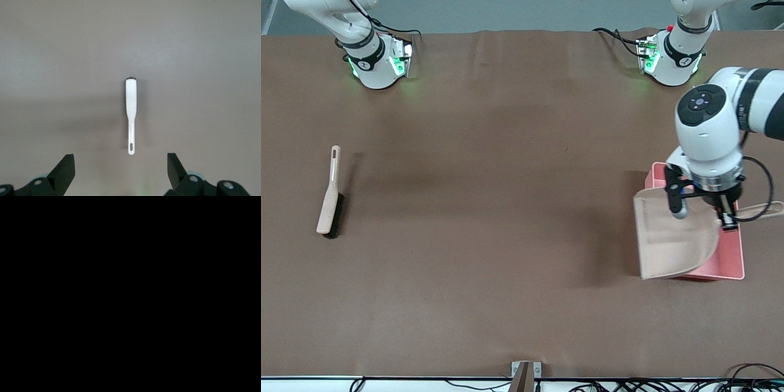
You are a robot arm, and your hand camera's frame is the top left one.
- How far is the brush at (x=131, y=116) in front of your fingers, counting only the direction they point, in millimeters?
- 418mm
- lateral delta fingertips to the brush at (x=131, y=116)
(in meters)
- right 0.013m
